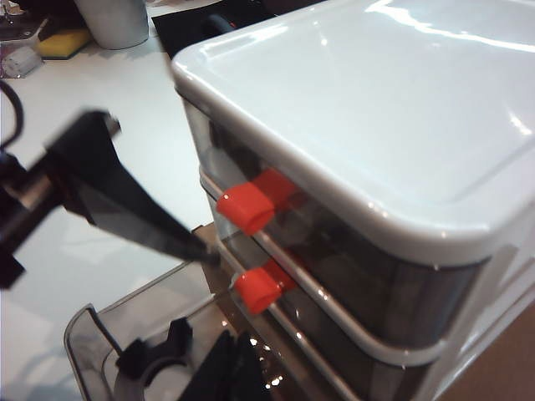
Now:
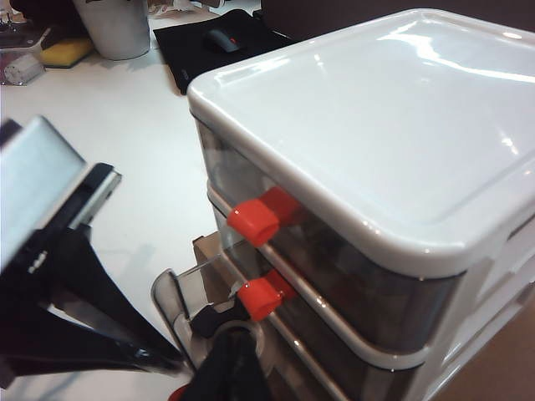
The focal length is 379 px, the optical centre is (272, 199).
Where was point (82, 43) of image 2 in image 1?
[80, 34]
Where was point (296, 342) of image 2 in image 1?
[298, 334]
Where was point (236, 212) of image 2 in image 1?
[226, 197]
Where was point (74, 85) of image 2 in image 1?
[73, 76]
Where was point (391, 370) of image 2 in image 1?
[402, 367]
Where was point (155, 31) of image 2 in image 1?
[153, 18]
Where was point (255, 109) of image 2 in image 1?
[245, 81]
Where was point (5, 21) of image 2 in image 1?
[2, 13]
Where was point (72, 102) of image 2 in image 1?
[70, 93]
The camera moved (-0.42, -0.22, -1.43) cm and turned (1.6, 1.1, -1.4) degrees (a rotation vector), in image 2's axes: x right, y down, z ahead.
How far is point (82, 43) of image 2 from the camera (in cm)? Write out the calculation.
Match in image 1: (80, 34)
Lens distortion: small
Without the rotation = (80, 34) rotated by (-1.6, -1.1, 1.4) degrees = (77, 40)
Shift in x = 77 − 82 = -5 px, too small to triangulate
Depth by eye ≈ 87.5 cm
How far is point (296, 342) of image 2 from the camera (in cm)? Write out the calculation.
Match in image 1: (298, 334)
Lens distortion: small
Without the rotation = (298, 334) rotated by (-1.6, -1.1, 1.4) degrees = (287, 346)
Shift in x = 287 − 296 = -9 px, too small to triangulate
Depth by eye ≈ 17.1 cm
